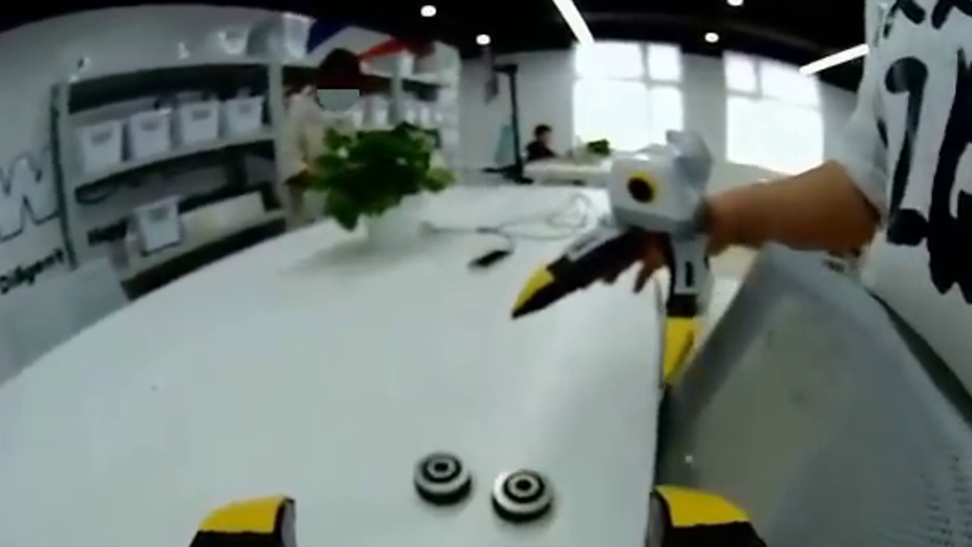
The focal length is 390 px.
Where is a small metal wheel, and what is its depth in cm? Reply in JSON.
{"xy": [442, 474], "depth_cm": 26.9}
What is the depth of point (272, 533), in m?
0.078
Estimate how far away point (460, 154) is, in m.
4.206
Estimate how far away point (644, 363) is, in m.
0.410
